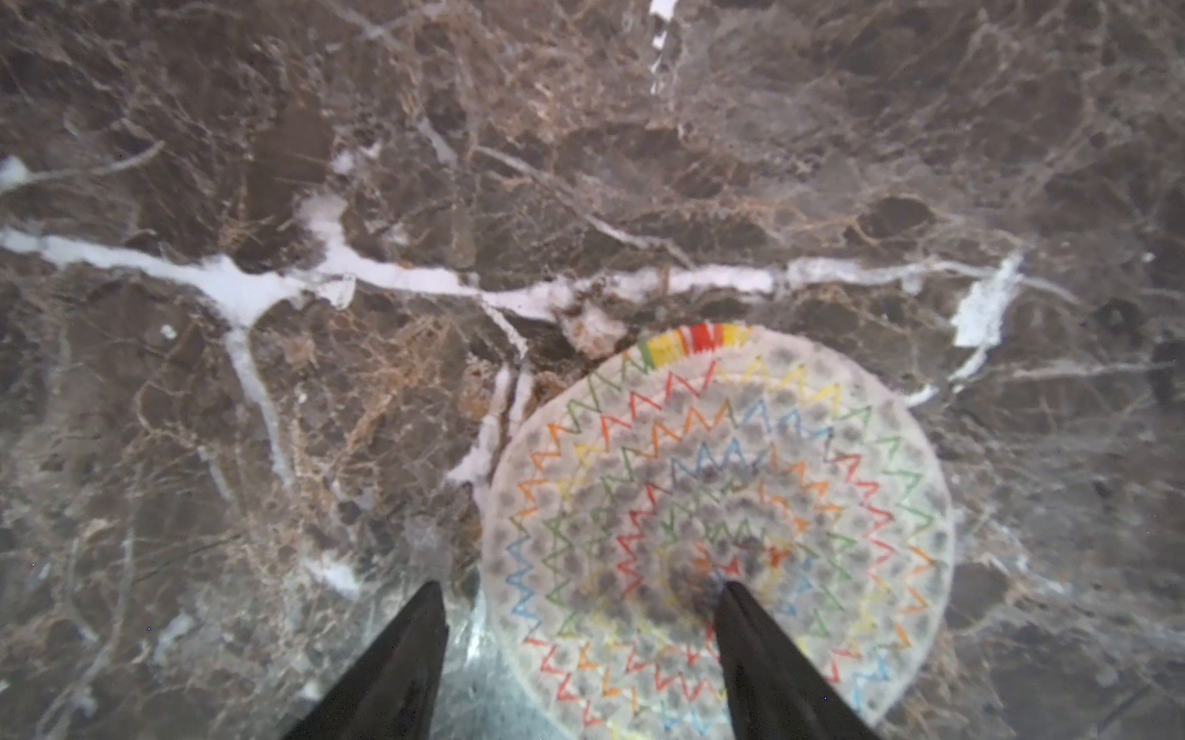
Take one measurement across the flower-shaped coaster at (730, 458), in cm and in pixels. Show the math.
True size ≈ 11.0 cm
Edges: (484, 530), (952, 532)
Size in pixels = √((952 - 484)² + (532 - 530)²) = 468 px
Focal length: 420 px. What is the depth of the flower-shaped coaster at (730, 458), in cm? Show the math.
Distance from the camera = focal length × true size / size in pixels = 420 × 11.0 / 468 = 9.9 cm
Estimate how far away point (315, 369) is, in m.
0.10
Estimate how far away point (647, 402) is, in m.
0.09
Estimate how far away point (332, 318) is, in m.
0.10
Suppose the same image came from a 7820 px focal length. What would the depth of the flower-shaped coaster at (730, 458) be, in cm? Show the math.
Distance from the camera = focal length × true size / size in pixels = 7820 × 11.0 / 468 = 183.8 cm
